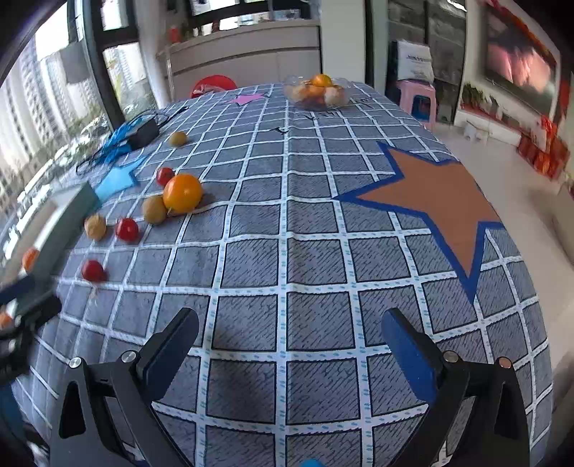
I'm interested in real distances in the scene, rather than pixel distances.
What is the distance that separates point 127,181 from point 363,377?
0.341 meters

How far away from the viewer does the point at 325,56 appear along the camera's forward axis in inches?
41.35

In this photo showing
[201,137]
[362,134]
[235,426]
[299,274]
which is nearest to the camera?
[235,426]

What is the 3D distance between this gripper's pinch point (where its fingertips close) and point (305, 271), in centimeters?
2.3

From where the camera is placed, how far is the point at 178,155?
0.865ft

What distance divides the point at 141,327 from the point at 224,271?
7.2 cm

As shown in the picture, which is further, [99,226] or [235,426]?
[99,226]

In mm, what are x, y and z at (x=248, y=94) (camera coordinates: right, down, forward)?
(-101, -370, 448)

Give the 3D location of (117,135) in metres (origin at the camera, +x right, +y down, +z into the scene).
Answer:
(-0.389, -0.246, 0.343)

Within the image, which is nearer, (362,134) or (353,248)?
(353,248)

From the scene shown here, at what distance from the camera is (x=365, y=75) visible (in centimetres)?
109.6

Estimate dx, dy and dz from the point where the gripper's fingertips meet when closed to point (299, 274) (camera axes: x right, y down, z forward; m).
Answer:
(0.005, -0.019, 0.005)

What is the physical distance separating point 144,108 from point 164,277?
6.305ft

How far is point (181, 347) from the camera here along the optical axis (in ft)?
0.277

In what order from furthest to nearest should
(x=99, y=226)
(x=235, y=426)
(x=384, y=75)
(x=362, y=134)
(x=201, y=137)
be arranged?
(x=384, y=75) > (x=201, y=137) > (x=362, y=134) > (x=99, y=226) > (x=235, y=426)

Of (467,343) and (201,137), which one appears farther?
(201,137)

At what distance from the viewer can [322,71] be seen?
1.147 meters

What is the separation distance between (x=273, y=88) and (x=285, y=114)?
9.58 inches

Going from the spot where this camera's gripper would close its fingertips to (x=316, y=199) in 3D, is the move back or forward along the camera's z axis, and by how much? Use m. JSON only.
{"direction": "forward", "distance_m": 0.046}

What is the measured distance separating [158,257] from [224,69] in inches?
62.75

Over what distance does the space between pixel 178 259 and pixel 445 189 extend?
24.0 centimetres

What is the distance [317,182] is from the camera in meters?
0.190

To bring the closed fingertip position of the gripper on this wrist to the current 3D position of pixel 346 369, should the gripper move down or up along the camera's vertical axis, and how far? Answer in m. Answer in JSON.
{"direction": "down", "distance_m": 0.027}

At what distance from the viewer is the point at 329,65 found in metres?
1.098

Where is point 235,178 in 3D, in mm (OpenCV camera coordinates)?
(-52, -64, 205)

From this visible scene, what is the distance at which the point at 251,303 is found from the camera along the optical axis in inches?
4.94

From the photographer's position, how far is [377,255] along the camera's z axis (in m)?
0.138
